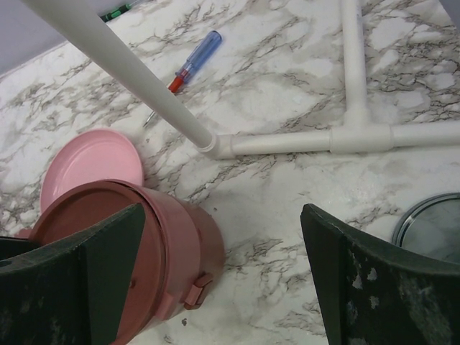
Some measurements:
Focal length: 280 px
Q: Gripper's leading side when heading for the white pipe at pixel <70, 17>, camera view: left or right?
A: left
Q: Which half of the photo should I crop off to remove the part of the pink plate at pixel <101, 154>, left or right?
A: left
